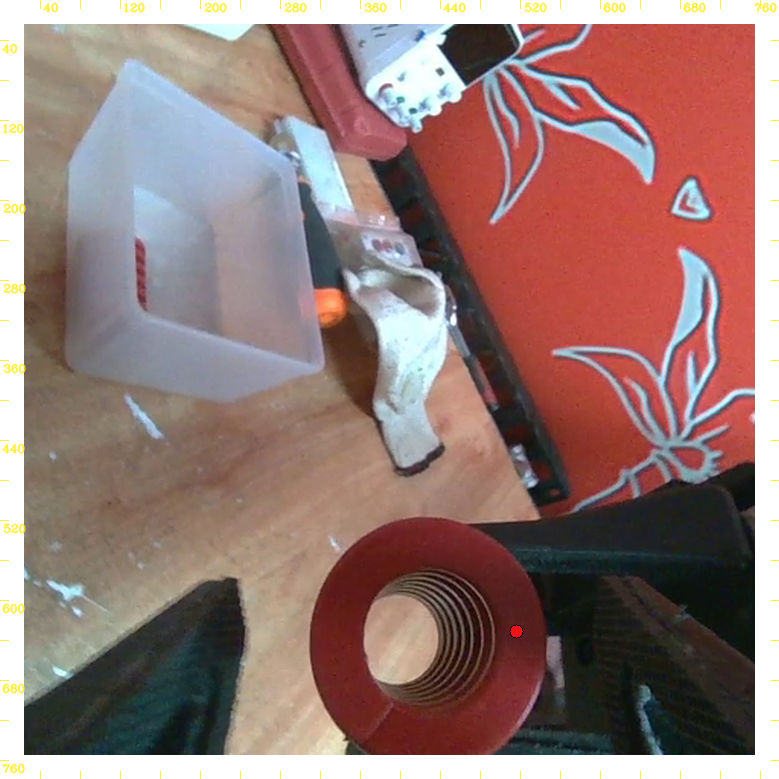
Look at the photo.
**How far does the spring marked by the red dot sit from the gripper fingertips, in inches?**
0.6 inches

